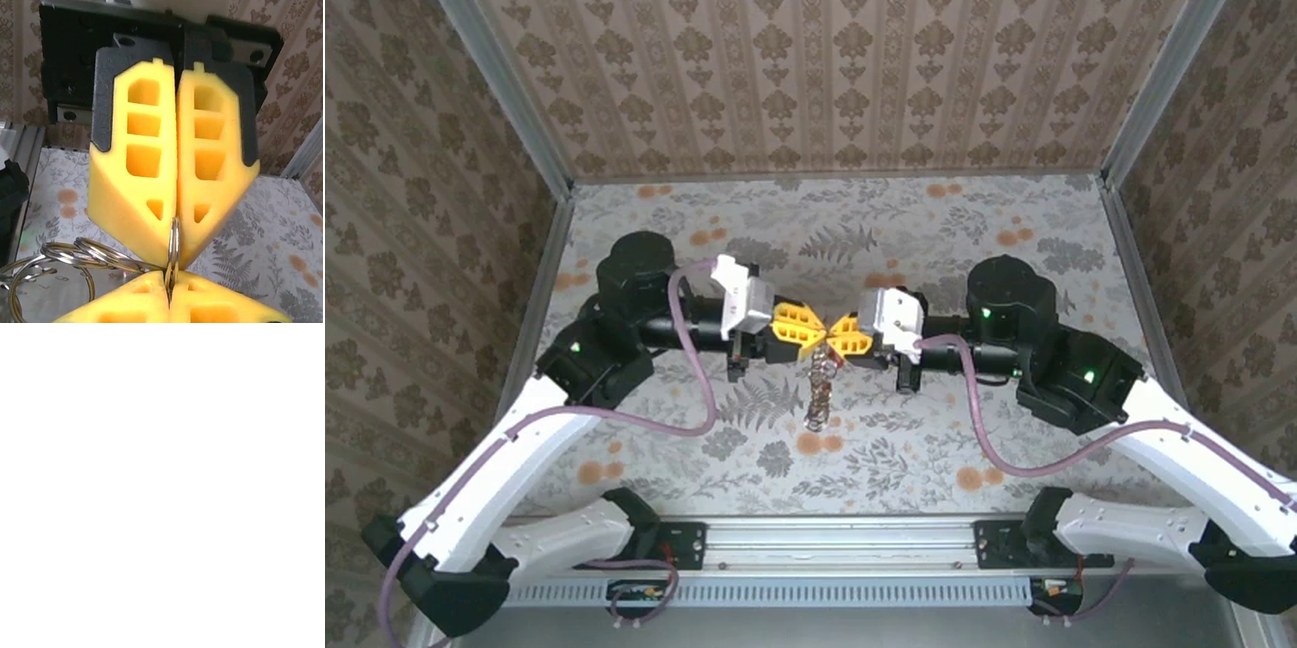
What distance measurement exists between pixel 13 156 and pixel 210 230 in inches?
25.45

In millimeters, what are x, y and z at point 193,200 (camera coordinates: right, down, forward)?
(9, 11, 89)

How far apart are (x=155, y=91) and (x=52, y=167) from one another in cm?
59.9

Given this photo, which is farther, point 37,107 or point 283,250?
point 37,107

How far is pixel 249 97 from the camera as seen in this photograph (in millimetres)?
109

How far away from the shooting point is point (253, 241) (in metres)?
0.66

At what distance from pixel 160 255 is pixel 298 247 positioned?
27.19 inches

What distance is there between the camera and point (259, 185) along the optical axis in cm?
82.5

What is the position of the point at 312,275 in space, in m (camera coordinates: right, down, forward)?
(0.314, 0.238, 0.631)

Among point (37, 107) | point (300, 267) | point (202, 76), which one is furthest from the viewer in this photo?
point (37, 107)

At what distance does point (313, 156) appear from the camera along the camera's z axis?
0.91 meters

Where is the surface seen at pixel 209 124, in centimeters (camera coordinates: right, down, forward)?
(1.6, -1.2, 10.2)

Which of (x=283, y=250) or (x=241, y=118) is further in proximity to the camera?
(x=283, y=250)

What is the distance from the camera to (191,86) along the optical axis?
0.342 ft

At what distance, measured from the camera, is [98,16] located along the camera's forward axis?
0.11 metres

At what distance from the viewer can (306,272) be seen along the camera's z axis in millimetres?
631

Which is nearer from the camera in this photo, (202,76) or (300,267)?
(202,76)

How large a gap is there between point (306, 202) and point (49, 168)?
2.159 ft

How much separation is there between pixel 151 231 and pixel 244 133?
1.76 inches

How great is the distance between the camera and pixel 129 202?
0.278ft

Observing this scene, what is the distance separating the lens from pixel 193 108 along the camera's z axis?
0.362ft

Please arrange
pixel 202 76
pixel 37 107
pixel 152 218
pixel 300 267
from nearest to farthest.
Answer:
pixel 152 218 → pixel 202 76 → pixel 300 267 → pixel 37 107

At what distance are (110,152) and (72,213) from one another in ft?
1.73
